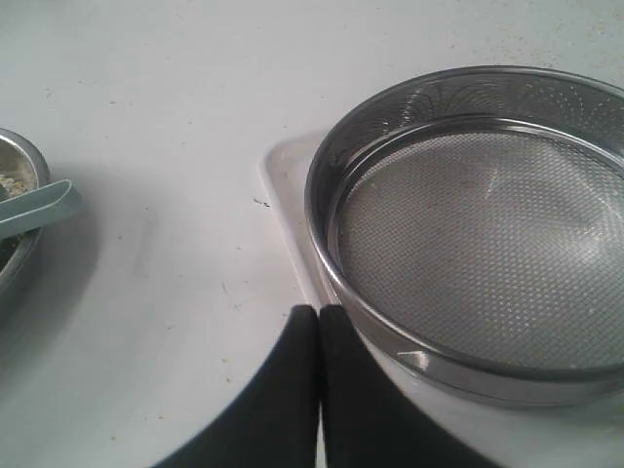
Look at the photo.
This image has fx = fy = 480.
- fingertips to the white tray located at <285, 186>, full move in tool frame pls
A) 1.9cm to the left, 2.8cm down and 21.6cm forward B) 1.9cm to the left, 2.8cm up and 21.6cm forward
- A) 1.9cm to the left, 2.8cm down and 21.6cm forward
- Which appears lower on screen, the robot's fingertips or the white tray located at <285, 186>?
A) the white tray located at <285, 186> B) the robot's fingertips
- B) the robot's fingertips
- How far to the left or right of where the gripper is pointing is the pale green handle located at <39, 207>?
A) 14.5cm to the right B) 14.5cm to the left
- B) 14.5cm to the left
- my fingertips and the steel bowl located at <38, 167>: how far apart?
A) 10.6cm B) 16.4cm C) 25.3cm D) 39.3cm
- C) 25.3cm
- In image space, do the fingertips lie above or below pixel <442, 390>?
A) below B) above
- B) above
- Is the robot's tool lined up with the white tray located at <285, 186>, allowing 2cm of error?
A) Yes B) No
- B) No
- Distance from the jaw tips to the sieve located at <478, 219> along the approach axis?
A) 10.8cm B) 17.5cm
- B) 17.5cm
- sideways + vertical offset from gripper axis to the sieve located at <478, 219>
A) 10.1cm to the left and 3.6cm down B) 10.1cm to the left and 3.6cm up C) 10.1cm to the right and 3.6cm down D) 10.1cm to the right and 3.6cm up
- C) 10.1cm to the right and 3.6cm down
